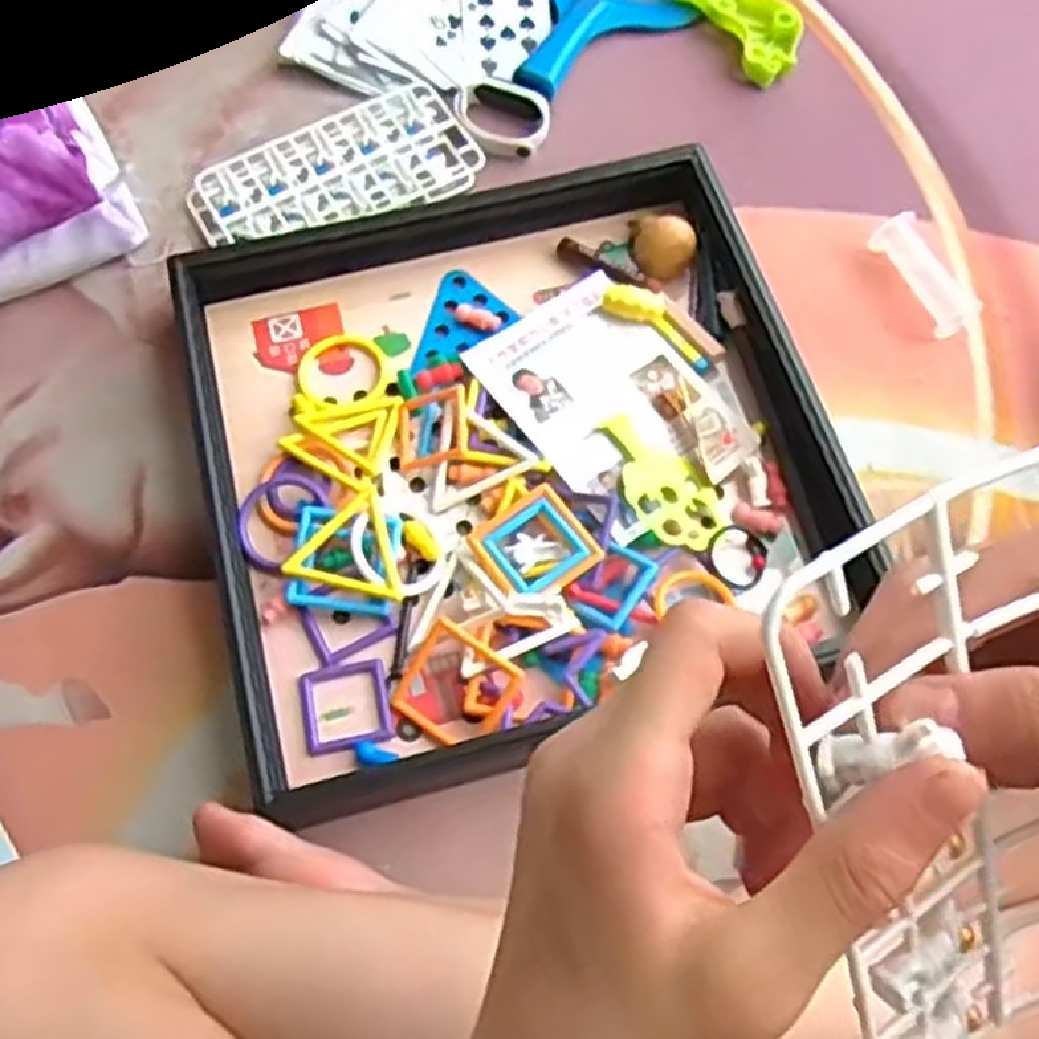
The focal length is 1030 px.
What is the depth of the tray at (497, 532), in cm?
52.4
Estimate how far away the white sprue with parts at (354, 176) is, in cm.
61.1
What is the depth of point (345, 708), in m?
0.476
